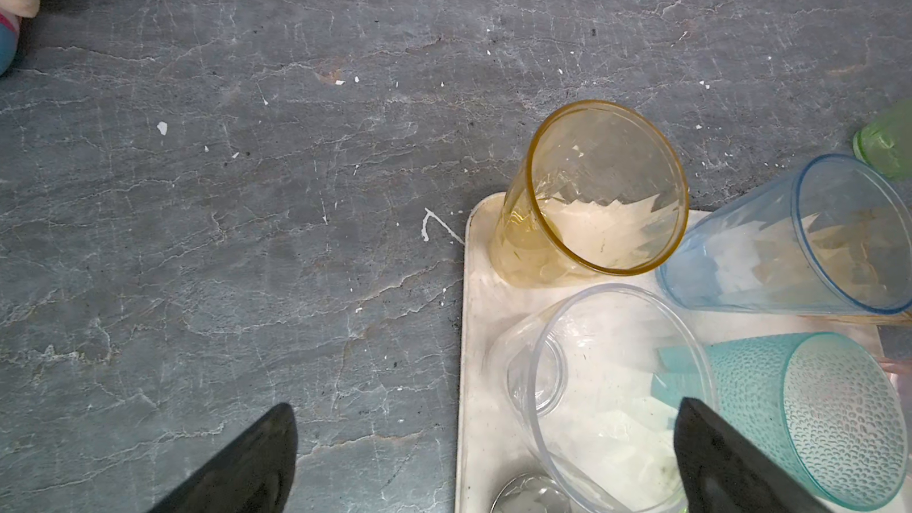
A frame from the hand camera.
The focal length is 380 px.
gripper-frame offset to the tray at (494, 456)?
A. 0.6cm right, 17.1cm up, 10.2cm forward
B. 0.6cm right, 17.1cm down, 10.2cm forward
B
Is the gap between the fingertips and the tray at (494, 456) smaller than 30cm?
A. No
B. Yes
B
